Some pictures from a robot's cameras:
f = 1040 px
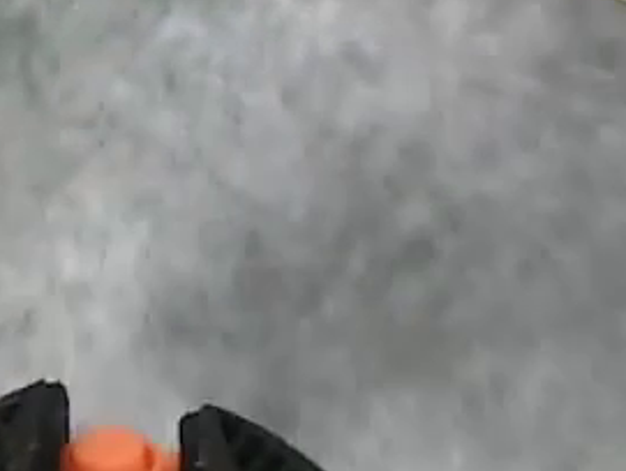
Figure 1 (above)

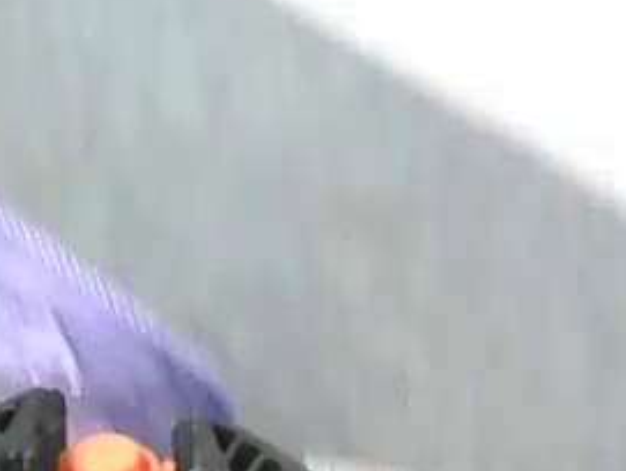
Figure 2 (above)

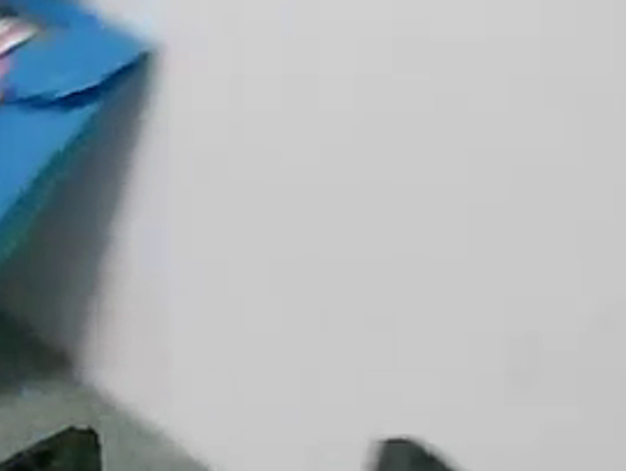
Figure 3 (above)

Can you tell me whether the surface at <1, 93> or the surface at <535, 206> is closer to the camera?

the surface at <535, 206>

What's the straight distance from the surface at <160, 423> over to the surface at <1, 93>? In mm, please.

242 mm

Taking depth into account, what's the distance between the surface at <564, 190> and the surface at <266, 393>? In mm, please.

201 mm

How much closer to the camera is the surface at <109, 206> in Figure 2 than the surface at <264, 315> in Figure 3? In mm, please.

123 mm

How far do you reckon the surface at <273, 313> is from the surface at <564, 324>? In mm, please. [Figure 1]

40 mm

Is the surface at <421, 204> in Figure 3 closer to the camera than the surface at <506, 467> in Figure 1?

no

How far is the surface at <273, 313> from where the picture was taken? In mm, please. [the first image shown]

139 mm

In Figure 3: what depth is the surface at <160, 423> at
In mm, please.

633 mm

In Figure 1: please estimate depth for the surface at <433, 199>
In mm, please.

137 mm

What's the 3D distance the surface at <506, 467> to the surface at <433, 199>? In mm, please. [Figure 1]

42 mm

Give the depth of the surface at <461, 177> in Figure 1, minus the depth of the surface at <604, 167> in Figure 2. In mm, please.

-404 mm

